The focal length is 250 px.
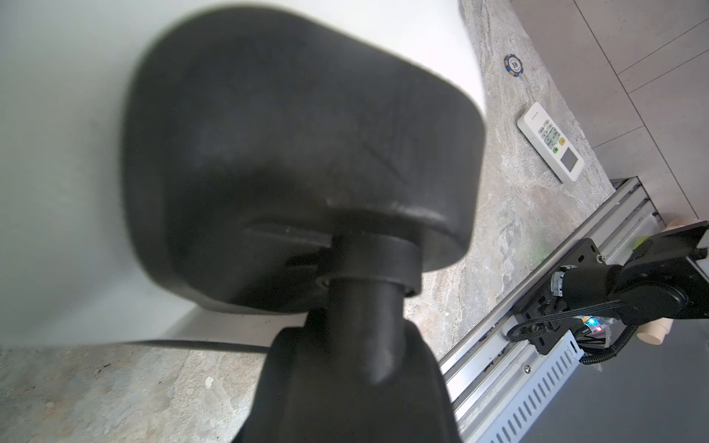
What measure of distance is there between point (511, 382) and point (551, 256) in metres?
0.194

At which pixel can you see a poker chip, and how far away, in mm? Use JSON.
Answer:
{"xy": [513, 65], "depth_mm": 448}

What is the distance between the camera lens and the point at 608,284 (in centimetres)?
31.2

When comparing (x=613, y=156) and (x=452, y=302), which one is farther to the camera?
(x=613, y=156)

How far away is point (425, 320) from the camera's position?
0.999ft

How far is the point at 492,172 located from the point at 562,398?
31.7 cm

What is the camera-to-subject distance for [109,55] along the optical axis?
40 millimetres

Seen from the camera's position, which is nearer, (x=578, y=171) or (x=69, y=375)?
(x=69, y=375)

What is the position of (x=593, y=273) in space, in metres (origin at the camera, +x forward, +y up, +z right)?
(0.332, -0.049, 0.336)

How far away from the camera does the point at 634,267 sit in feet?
0.961

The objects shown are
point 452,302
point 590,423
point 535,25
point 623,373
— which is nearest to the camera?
point 452,302

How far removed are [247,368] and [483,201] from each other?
1.209ft

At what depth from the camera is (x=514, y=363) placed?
1.089 ft

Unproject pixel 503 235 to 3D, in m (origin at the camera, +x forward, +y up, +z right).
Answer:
(0.368, -0.002, 0.238)

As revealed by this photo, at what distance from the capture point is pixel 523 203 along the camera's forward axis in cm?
39.4

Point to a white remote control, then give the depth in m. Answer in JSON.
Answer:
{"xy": [550, 141], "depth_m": 0.416}

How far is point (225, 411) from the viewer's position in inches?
8.93

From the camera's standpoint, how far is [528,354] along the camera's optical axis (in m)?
0.341

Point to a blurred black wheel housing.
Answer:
(299, 153)

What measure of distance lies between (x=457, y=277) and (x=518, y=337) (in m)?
0.110
